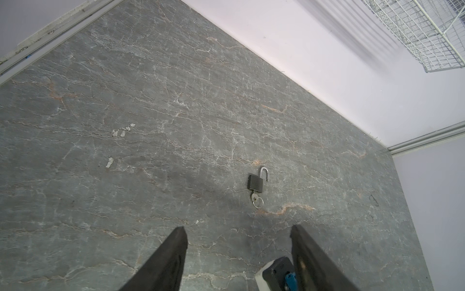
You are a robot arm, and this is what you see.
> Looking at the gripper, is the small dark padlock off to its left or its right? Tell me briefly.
My answer: right.
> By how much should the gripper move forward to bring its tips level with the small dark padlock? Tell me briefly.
Approximately 0.214 m.
